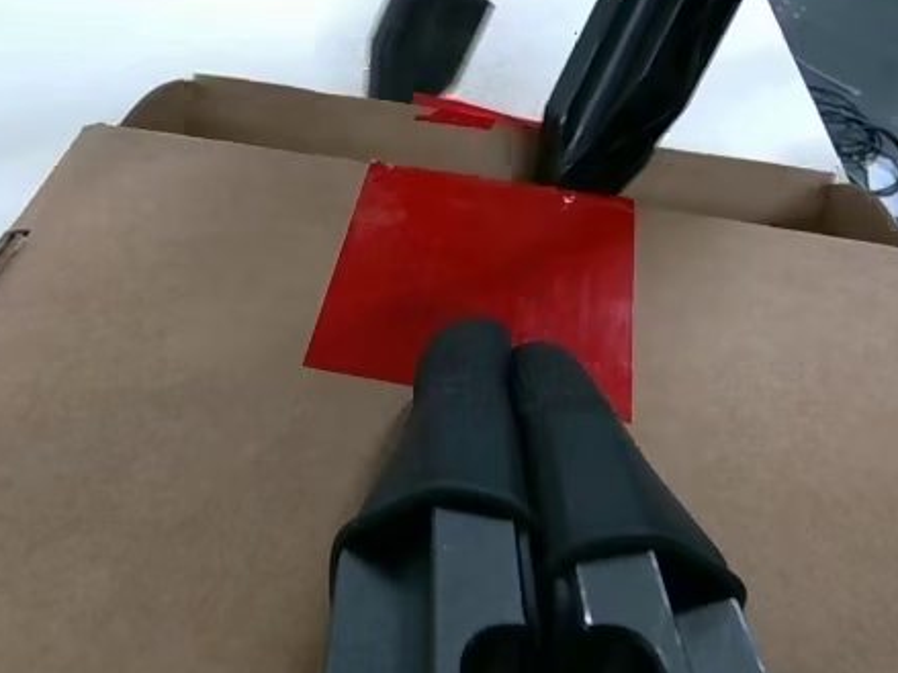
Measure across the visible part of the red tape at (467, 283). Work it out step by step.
True span ≈ 4.6 cm
Endpoints: (337, 263), (632, 310)
Apparent span = √((632 − 337)² + (310 − 263)²) = 299 px
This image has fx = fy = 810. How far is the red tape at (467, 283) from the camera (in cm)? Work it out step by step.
Depth = focal length × true span / apparent span = 810 × 4.6 / 299 = 12.5 cm
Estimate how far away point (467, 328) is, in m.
0.107
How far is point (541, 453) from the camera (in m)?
0.075
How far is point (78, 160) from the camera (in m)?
0.144
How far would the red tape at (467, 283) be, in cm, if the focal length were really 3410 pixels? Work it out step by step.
Depth = focal length × true span / apparent span = 3410 × 4.6 / 299 = 52.5 cm
